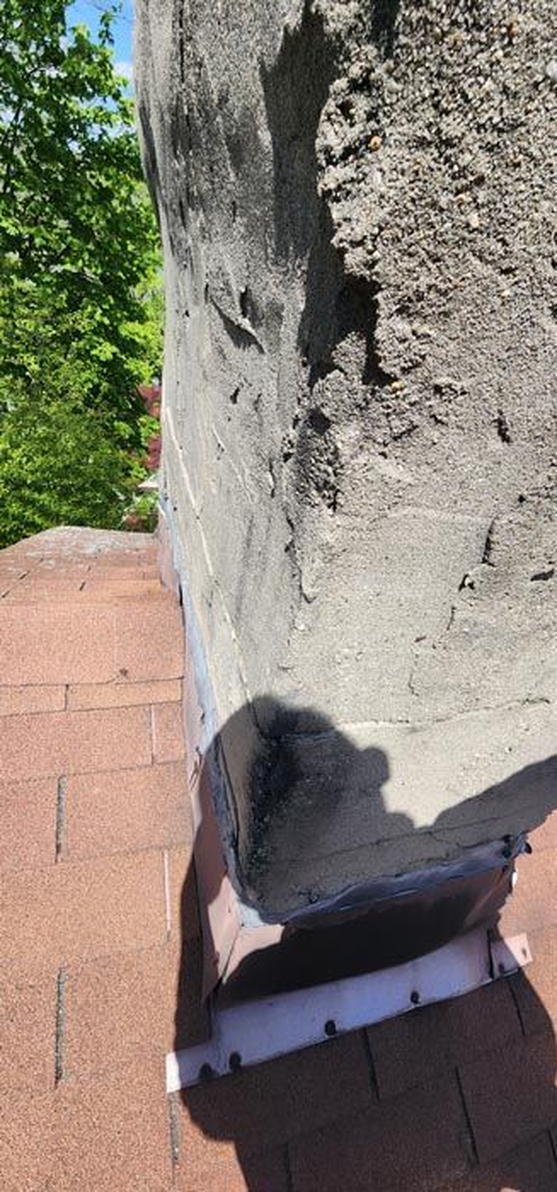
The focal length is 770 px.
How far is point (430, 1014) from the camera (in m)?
1.251
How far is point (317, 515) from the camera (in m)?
0.668
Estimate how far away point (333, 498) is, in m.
0.654
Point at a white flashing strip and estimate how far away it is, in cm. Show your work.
Location: (341, 1005)
Opposite edges: (167, 1066), (525, 944)
Size in pixels = sqrt((525 - 167)**2 + (1066 - 944)**2) = 378 px
Real size ~ 59.0 cm
Distance = focal length * real size / size in pixels = 770 * 59.0 / 378 = 120.2 cm
